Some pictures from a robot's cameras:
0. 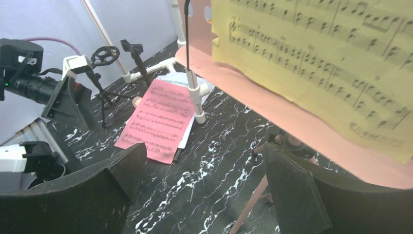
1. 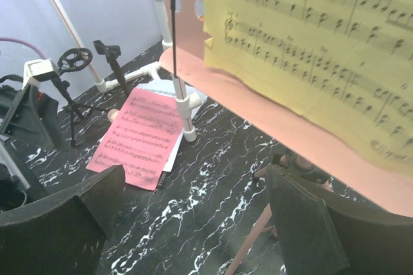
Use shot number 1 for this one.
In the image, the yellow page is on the right.
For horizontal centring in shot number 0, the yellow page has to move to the left.
